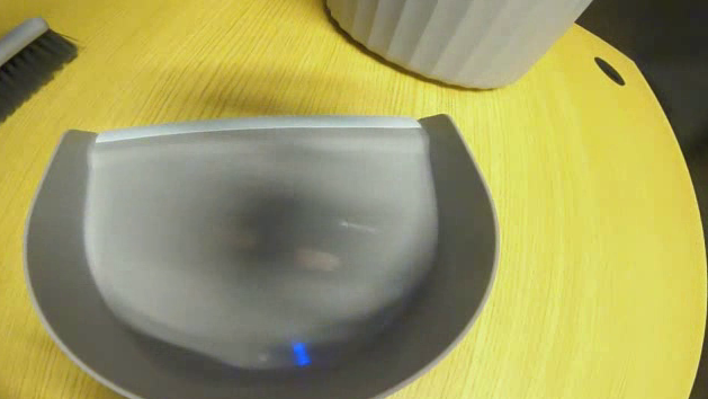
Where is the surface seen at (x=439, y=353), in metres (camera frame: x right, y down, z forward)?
(0.033, 0.059, 0.115)

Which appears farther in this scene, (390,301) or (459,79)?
(459,79)

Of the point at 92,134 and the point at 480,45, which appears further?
the point at 480,45

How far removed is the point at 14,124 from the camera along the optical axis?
16.4 centimetres

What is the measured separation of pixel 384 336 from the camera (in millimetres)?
145

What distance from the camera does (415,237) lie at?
168 millimetres

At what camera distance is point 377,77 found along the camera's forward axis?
23.4cm

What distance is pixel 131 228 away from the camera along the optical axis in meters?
0.14

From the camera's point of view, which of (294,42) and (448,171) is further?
(294,42)

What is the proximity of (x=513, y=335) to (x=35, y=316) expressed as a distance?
26.0 centimetres

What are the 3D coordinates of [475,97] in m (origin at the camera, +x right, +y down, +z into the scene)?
(0.093, -0.085, 0.247)

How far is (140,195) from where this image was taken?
0.484ft

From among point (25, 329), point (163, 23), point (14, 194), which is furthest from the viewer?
point (163, 23)

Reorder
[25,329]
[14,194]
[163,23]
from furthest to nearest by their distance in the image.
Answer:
[163,23], [14,194], [25,329]

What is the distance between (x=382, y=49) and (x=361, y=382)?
223 mm

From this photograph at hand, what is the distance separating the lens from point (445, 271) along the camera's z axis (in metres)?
0.15

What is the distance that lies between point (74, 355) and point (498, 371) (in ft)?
0.65

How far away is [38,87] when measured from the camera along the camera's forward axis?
0.586 ft

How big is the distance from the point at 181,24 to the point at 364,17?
0.462ft

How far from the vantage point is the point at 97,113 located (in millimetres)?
181

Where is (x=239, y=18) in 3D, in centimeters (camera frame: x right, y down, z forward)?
(-7.9, -16.5, 24.2)

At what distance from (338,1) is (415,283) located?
220 millimetres

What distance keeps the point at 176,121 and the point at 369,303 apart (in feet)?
0.51
